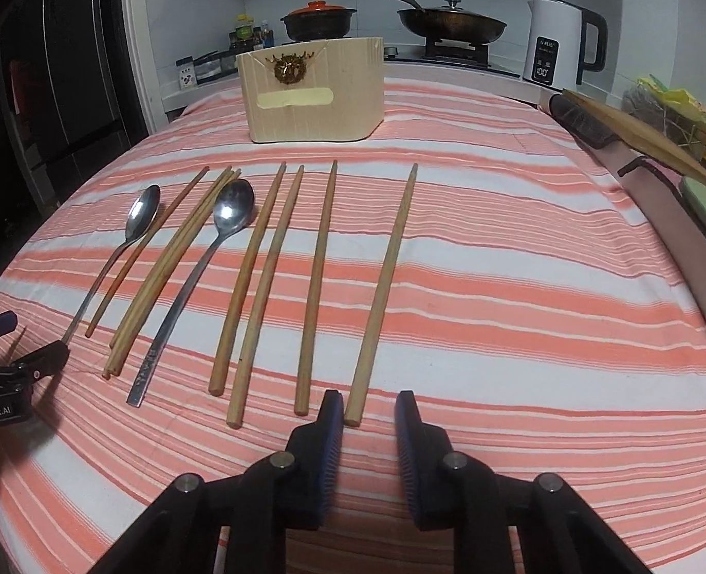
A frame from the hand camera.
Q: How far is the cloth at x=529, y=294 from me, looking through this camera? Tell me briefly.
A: About 0.157 m.
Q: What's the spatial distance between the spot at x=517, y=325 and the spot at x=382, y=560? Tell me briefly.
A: The distance is about 0.124 m.
